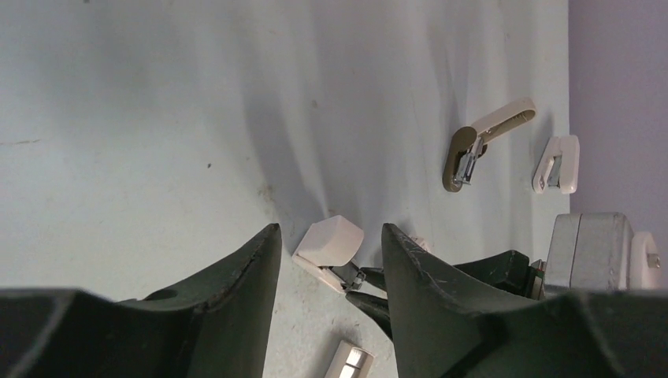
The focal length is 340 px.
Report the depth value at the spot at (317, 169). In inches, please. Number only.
9.4

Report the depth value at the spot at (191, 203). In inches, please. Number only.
7.3

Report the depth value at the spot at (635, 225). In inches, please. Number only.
24.0

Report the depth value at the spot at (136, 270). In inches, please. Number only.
6.6

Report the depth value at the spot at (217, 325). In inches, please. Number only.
2.8

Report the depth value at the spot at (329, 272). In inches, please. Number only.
9.4

